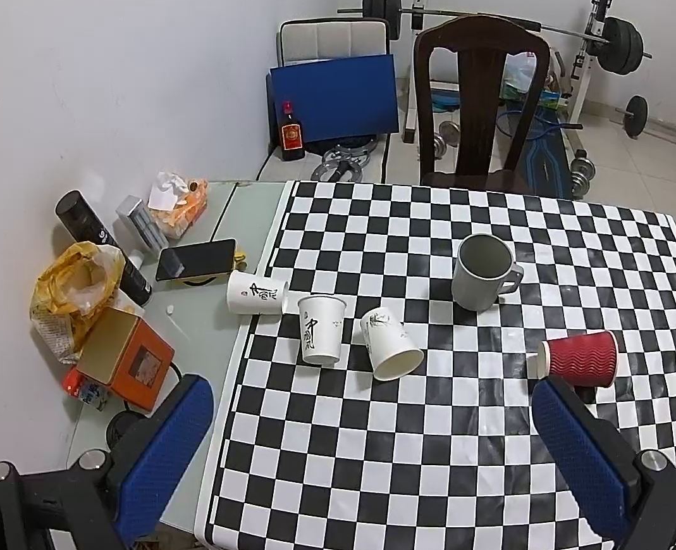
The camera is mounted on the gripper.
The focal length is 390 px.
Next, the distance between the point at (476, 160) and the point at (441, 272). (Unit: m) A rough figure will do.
0.72
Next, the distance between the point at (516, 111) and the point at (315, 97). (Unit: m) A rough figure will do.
1.16
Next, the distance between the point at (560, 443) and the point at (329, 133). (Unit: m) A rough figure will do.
1.38
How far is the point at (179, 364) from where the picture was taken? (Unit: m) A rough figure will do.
0.61
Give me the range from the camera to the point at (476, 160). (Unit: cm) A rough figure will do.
121
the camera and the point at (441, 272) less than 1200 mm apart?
Yes.
